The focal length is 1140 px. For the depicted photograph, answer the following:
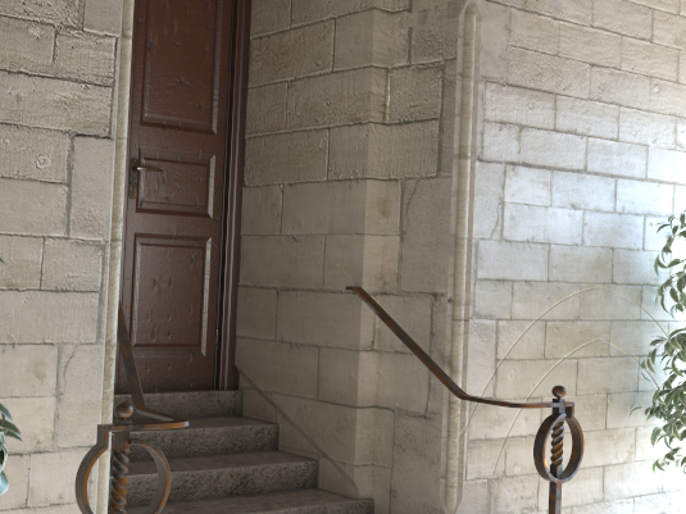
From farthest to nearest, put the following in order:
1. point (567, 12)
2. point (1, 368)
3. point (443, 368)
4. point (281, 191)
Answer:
point (281, 191) > point (567, 12) > point (443, 368) > point (1, 368)

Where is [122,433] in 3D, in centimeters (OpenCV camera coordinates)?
(-52, 42, 265)

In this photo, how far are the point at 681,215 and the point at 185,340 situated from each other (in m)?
1.97

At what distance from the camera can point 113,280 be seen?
2.99 metres

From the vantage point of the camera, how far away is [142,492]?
377cm

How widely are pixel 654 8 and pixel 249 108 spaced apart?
165 cm

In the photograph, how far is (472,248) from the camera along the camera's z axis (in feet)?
12.6

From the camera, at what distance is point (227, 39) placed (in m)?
4.62

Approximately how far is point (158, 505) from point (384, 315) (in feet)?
4.62

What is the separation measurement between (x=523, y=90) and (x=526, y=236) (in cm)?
51

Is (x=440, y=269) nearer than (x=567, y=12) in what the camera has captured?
Yes

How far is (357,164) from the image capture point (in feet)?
13.5

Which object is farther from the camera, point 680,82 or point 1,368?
point 680,82

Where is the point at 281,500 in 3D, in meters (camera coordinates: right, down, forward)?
(-0.22, 0.84, 3.96)

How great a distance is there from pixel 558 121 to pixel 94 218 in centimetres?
189

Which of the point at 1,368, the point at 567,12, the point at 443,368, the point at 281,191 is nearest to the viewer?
the point at 1,368

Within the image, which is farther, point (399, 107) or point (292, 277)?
point (292, 277)

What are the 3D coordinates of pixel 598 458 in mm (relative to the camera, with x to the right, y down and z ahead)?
(943, 745, 4305)

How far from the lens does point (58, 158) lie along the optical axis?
2871 millimetres

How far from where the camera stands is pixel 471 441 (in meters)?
3.87

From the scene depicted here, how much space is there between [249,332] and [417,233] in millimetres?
953

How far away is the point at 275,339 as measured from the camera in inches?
175

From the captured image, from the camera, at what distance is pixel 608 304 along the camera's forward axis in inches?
170
